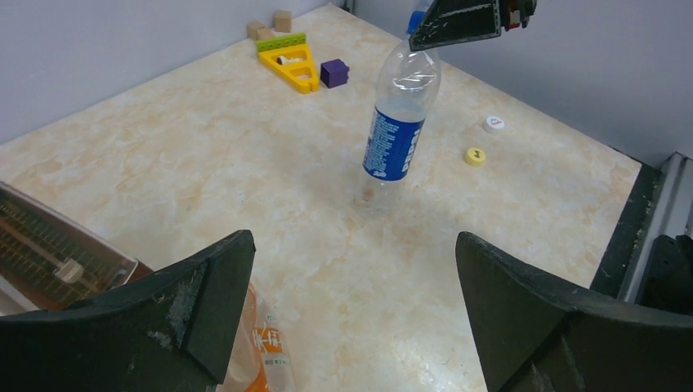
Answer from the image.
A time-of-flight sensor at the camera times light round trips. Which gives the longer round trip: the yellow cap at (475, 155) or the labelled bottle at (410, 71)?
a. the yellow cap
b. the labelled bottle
a

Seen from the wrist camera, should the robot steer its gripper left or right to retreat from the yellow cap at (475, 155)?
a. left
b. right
a

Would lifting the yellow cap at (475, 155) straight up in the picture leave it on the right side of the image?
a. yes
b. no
a

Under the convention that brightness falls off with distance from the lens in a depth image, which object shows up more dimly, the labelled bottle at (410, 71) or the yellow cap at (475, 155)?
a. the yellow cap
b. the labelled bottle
a

